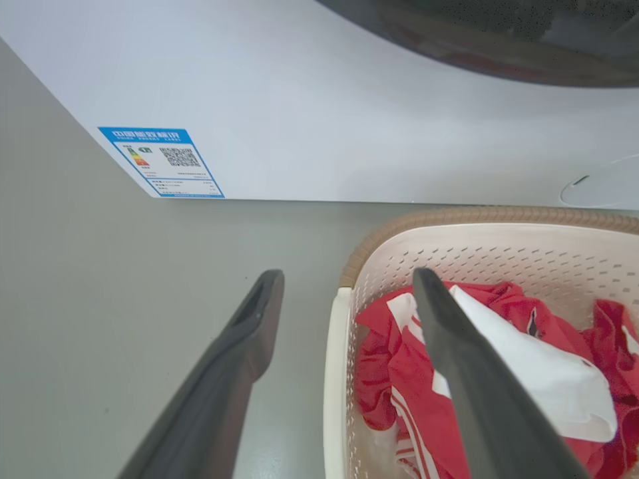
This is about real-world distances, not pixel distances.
From the spot at (120, 128) to the spot at (17, 425) it is 30.3 cm.
Between the spot at (290, 265) and the spot at (421, 201), the distance is 15.8 cm.
The spot at (117, 260) sits 37.8 cm from the camera.
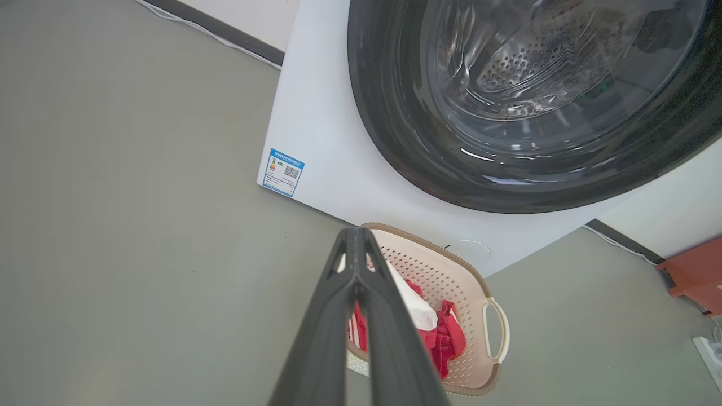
From the spot at (254, 254) to the basket @ (450, 271) it is 37.3 cm.
Between the spot at (166, 243) and the spot at (298, 94), the distance is 33.9 cm.
The spot at (260, 358) sits 41.8 cm from the camera.
